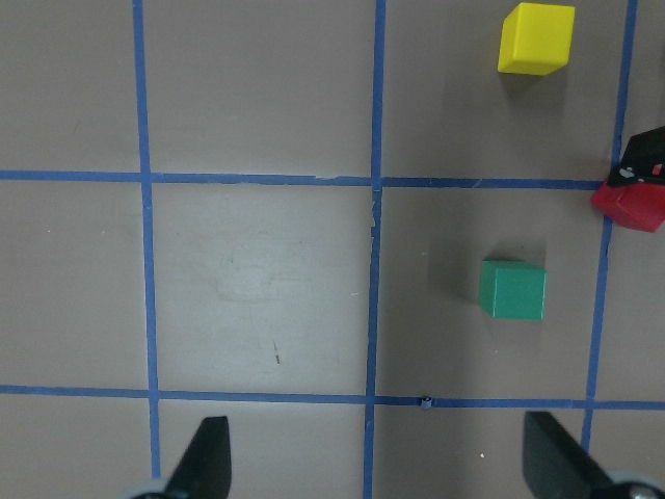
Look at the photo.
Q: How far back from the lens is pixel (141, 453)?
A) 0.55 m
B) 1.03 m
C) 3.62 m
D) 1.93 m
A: A
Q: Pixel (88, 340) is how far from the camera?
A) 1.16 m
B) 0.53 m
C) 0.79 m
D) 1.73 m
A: B
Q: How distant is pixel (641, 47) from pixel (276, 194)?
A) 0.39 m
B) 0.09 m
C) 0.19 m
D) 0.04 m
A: A
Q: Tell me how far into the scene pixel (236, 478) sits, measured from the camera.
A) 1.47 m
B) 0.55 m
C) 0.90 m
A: B
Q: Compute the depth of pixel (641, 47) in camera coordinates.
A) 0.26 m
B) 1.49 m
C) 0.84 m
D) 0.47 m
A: D
